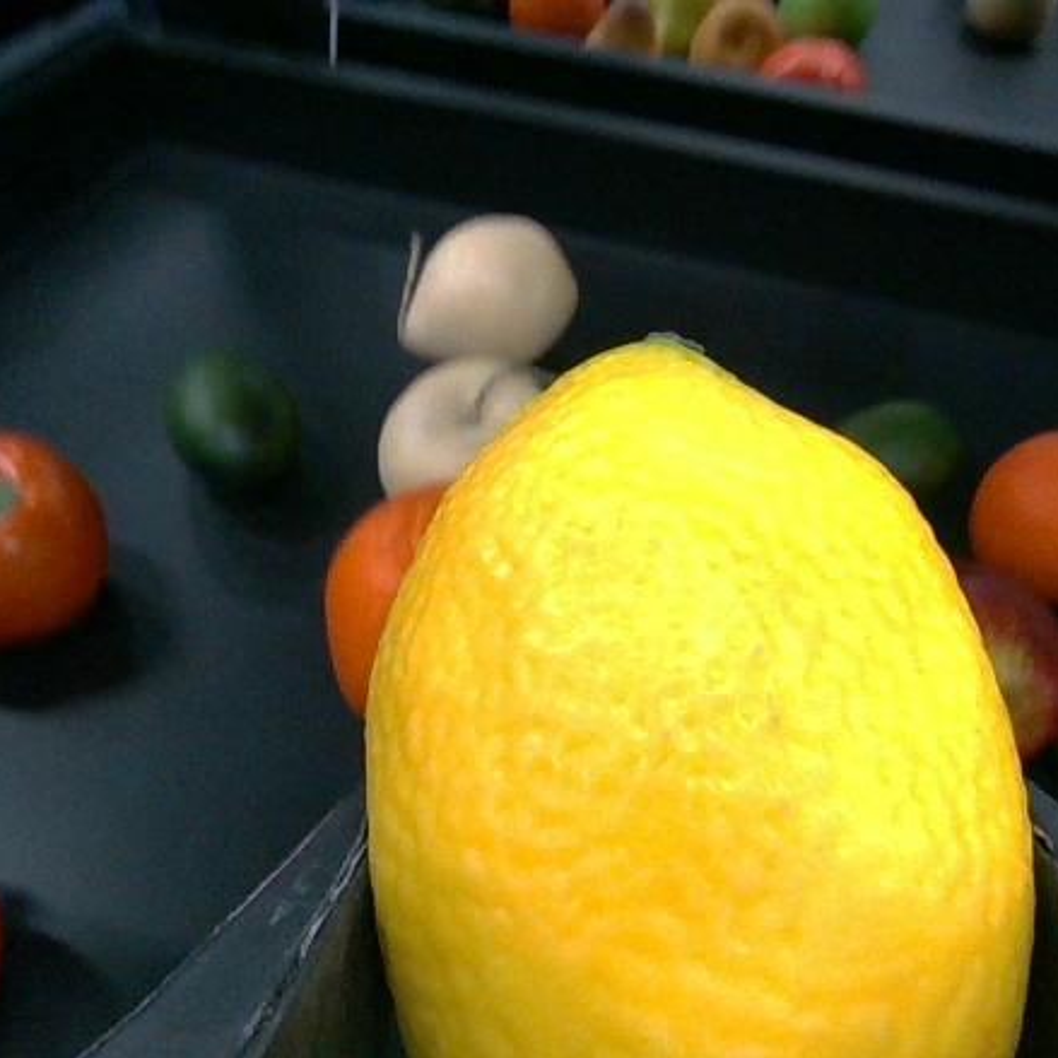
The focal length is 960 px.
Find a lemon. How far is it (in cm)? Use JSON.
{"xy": [702, 832], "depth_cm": 6.6}
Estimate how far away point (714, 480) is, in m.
0.077
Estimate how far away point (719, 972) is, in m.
0.065
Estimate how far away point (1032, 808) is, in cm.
8.4
